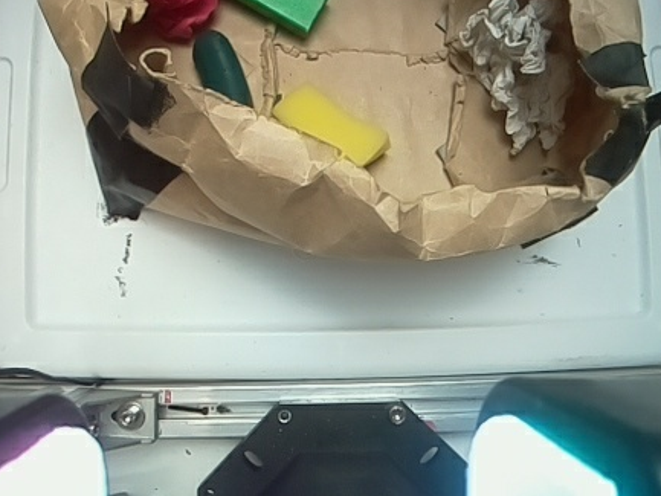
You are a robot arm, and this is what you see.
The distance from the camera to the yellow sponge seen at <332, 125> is 10.6 inches.
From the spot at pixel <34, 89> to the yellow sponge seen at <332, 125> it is 7.1 inches.
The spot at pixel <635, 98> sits 7.8 inches from the camera.
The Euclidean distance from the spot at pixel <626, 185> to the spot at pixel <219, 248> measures 9.8 inches.
